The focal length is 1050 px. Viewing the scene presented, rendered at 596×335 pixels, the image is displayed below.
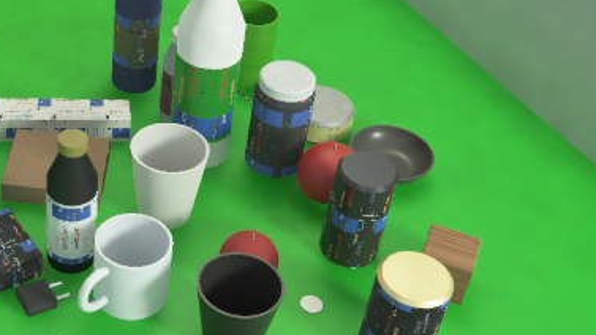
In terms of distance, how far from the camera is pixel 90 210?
1.070 m

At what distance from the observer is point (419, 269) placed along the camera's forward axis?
3.437 ft

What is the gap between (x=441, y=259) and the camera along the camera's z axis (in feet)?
3.748

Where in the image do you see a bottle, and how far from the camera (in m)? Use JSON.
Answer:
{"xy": [211, 51], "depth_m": 1.164}

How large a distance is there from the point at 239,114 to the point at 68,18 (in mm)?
312

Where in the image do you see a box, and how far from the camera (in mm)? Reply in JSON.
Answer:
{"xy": [54, 117], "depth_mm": 1252}

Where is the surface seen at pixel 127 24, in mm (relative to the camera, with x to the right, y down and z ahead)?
(-213, -180, 1301)

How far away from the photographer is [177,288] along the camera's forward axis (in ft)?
3.690

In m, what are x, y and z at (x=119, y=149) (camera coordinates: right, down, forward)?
(-0.220, -0.022, 1.281)

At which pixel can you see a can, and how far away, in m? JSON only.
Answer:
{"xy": [405, 312], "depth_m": 1.021}

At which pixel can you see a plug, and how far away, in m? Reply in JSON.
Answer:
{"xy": [38, 297], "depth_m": 1.064}

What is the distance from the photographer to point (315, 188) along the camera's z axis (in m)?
1.225

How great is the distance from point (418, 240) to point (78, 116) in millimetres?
431

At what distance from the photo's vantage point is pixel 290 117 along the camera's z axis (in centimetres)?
121.8

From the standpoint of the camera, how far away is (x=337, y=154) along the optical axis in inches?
48.31

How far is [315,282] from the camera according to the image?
3.821 ft
